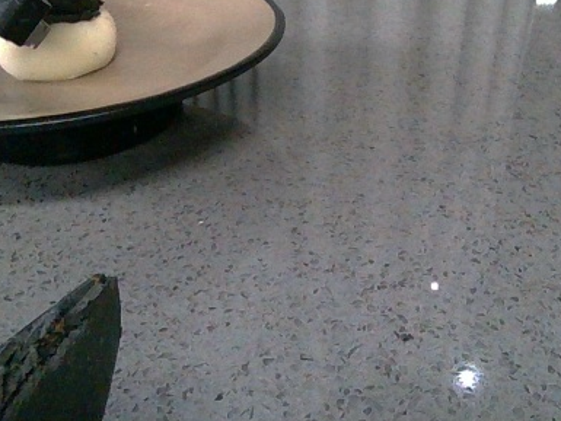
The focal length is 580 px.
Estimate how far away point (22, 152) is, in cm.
26.3
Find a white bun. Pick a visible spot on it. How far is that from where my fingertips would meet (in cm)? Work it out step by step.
Where the fingertips would meet: at (343, 293), depth ≈ 10.0 cm
White bun: at (75, 50), depth ≈ 27.8 cm
Forward = object depth - fingertip depth = 27.8 - 10.0 = 17.8 cm
Right of the fingertips ≈ -11.5 cm
Down from the fingertips ≈ -7.7 cm
Distance = sqrt(forward^2 + right^2 + down^2) = sqrt(17.8^2 + (-11.5)^2 + (-7.7)^2) = 22.5 cm
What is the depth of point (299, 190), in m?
0.247
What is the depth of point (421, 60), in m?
0.384
